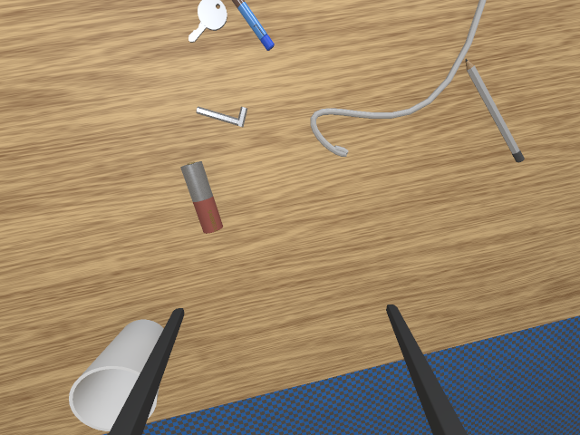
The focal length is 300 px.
the pencil at <494, 111> vertical displacement from gripper boresight, wrist camera	48 millimetres up.
the cup left-right relation to gripper	Left.
the hex key at <223, 116> offset from gripper (L/R)	58 millimetres left.
vertical aim offset for the hex key at <223, 116>, gripper frame	50 millimetres up.
Cam view up-or-down from the gripper's centerline for the key at <209, 17>	Up.
the surface at <548, 5> in-plane end effector correction	273 millimetres right / 146 millimetres up.
the battery horizontal side vs hand	Left.
forward TCP travel left to the hex key at <223, 116>	201 millimetres.
